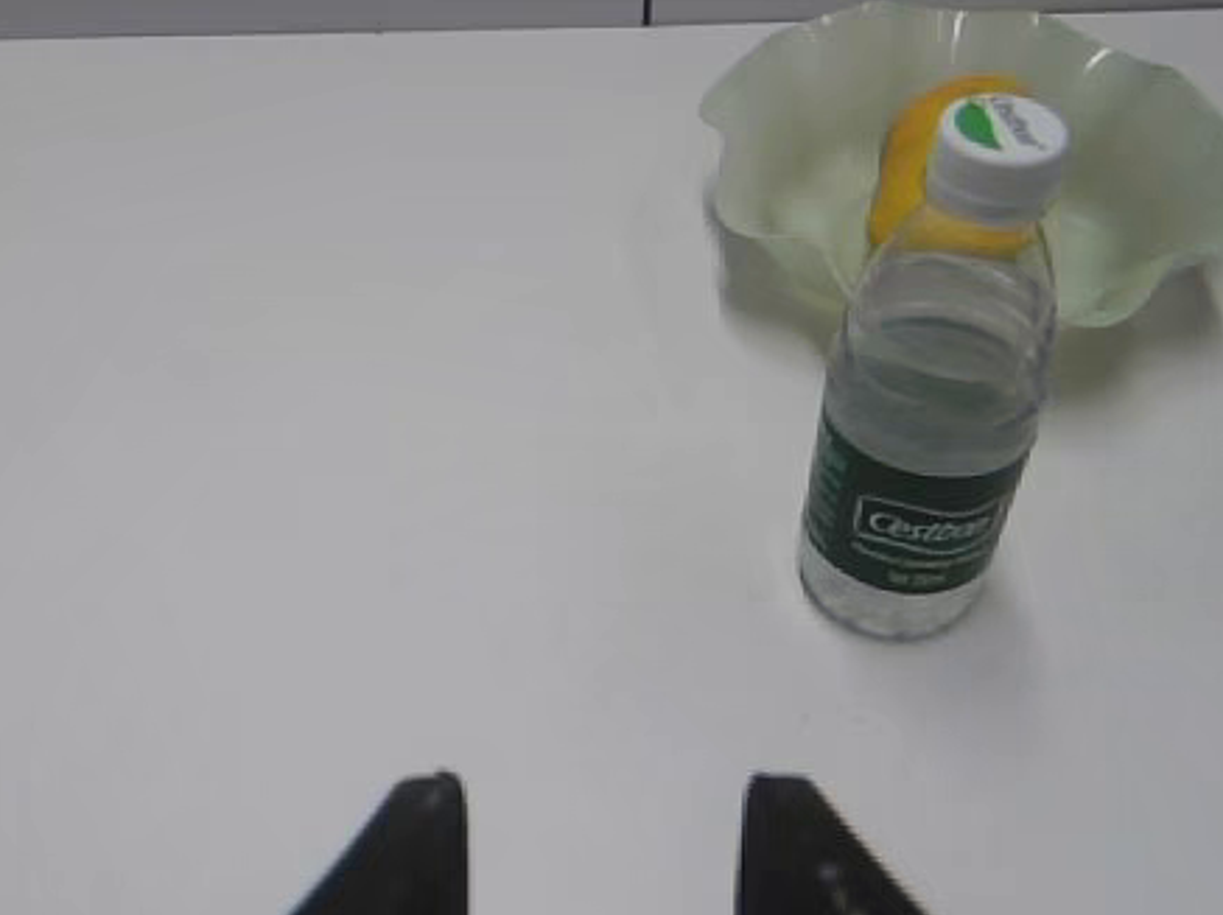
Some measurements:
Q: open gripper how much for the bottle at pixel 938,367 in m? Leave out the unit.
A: 0.054
